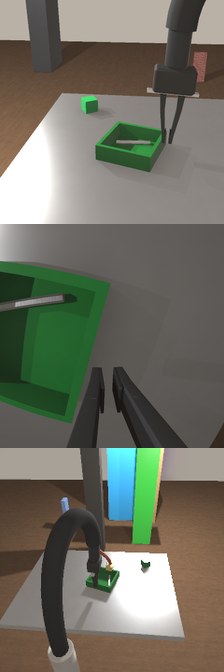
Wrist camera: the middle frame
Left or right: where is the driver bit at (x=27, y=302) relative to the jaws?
Left.
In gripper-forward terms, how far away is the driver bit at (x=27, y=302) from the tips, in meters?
0.035 m.
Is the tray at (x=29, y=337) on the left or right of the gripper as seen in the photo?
Left.
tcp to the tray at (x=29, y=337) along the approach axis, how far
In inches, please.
1.7 in.
